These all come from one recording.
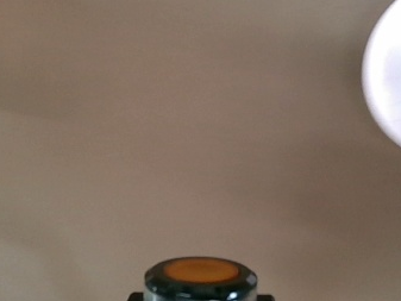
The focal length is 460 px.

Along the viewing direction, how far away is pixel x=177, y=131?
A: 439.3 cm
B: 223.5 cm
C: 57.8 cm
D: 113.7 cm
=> C
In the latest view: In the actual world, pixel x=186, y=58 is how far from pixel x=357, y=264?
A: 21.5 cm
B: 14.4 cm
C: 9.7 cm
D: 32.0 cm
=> D
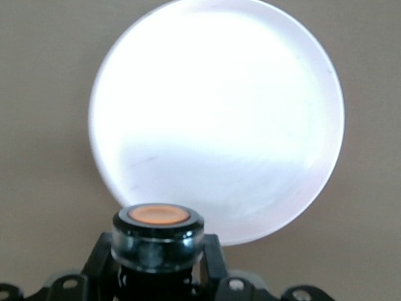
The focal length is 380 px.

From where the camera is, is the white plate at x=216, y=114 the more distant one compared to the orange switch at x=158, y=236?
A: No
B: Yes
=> B
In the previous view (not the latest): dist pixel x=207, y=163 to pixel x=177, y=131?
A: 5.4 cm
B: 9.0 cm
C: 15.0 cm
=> A
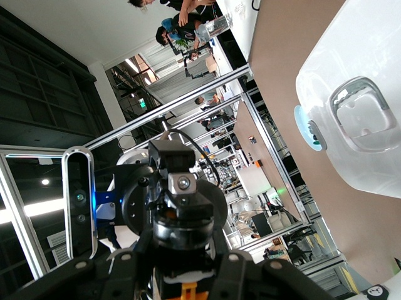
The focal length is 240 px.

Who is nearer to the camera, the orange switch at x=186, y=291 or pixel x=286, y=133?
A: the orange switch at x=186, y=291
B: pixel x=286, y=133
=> A
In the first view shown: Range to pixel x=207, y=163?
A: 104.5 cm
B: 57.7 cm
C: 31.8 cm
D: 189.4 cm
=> B
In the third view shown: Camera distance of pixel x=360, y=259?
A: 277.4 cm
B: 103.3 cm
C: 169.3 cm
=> B
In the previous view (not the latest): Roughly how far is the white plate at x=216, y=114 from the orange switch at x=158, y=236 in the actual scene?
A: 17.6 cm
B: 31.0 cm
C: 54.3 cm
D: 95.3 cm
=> A
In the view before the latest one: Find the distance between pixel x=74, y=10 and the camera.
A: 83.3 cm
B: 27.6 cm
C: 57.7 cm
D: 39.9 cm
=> B
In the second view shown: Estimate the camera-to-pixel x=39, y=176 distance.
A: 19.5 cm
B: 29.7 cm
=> B
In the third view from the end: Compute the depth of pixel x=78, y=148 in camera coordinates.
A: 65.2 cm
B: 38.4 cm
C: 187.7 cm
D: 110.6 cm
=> A
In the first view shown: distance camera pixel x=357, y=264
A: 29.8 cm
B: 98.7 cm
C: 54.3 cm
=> C
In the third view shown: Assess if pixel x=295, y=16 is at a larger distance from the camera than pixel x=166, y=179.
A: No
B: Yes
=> B
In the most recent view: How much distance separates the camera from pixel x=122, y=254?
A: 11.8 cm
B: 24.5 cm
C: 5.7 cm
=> A
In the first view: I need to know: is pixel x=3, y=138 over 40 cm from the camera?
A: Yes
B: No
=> A
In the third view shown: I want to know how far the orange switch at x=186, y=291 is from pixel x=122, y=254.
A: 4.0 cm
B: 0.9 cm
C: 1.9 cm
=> A
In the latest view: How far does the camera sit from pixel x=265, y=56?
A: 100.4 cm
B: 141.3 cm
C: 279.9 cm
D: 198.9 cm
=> A
